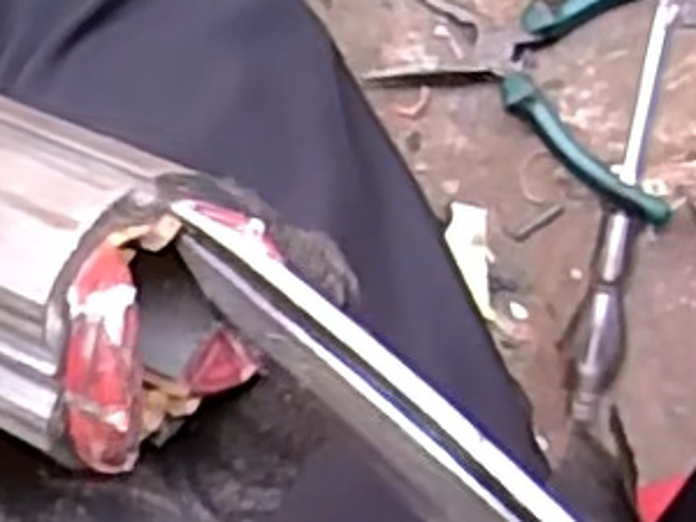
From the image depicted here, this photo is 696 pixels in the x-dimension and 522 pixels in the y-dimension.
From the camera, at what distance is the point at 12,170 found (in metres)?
0.22

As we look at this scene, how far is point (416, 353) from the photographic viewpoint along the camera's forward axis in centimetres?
48.6

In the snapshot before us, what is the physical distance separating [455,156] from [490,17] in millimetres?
72

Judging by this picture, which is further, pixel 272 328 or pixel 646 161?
pixel 646 161

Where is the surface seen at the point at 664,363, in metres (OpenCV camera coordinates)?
(0.159, 0.051, 0.702)

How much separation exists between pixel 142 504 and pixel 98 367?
5.8cm

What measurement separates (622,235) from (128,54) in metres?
0.28

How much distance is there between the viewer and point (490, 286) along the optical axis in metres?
0.72

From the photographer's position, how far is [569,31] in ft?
2.29

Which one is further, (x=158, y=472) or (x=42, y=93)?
(x=42, y=93)

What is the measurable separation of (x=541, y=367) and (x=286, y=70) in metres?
0.25

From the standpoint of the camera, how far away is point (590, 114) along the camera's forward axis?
709 mm

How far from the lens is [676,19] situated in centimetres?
69.6

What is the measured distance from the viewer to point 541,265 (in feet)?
2.39

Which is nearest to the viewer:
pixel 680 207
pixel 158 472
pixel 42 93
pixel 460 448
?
pixel 460 448

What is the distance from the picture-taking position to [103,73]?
1.724 ft

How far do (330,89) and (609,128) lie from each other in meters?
0.20

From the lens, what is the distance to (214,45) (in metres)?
0.54

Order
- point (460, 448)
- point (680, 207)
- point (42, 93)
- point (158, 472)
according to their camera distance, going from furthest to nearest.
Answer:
point (680, 207) > point (42, 93) > point (158, 472) > point (460, 448)

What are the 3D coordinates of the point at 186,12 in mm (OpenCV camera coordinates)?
(-59, -92, 536)

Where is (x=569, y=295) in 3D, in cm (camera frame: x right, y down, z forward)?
(11.4, 1.8, 72.0)

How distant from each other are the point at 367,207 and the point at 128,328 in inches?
12.74

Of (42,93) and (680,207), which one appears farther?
(680,207)
